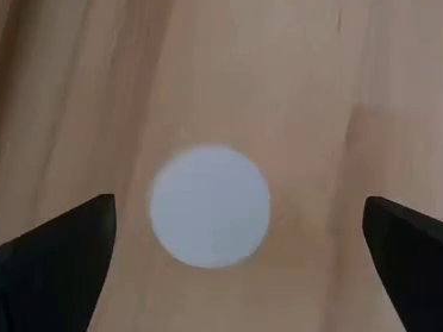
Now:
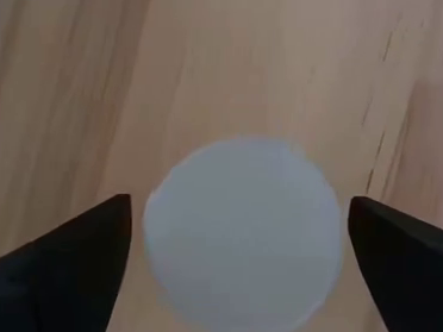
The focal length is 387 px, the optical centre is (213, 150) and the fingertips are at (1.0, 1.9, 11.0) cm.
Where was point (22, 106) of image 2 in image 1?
[74, 137]
